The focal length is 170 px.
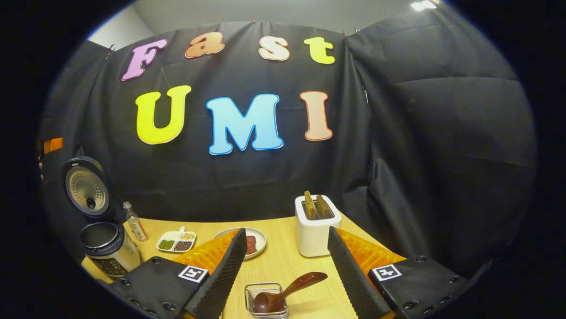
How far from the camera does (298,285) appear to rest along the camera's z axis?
170 mm

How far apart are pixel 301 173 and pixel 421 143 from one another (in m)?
0.64

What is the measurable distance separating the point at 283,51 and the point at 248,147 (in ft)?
2.25

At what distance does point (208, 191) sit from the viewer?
2.451ft

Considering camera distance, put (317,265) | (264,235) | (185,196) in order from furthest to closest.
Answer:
(185,196) → (264,235) → (317,265)

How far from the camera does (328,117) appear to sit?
0.87 m

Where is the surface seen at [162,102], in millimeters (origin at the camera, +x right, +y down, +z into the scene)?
(-628, -336, 655)

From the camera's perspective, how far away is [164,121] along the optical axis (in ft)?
2.22

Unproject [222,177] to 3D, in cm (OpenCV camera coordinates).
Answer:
(-28.7, 9.5, 75.9)

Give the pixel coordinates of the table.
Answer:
(333,286)

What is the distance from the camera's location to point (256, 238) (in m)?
0.54

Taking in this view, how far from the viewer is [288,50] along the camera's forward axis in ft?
2.65

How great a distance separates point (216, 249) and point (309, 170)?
30.85 inches

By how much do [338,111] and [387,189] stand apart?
0.56 meters

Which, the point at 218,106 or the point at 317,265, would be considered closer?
the point at 317,265

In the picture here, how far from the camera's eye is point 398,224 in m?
0.63

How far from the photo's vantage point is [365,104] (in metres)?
0.88

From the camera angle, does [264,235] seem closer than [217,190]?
Yes
